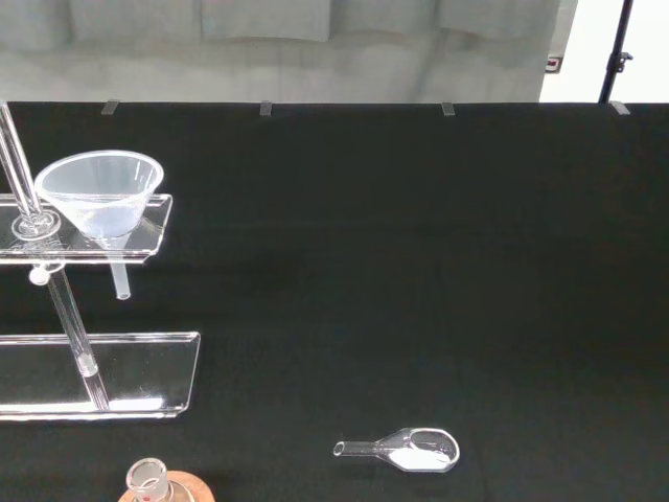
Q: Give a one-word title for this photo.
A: Labware
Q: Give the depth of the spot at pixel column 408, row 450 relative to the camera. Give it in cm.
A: Roughly 56.4 cm
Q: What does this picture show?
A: A translucent funnel sits in a clear stand on the left, with a small clear glass vessel lying on its side on a black surface and part of another glass piece at the bottom edge.
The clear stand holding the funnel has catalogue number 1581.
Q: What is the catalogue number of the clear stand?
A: 1581
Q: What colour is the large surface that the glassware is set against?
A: Black
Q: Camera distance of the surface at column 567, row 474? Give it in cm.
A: Roughly 55.1 cm
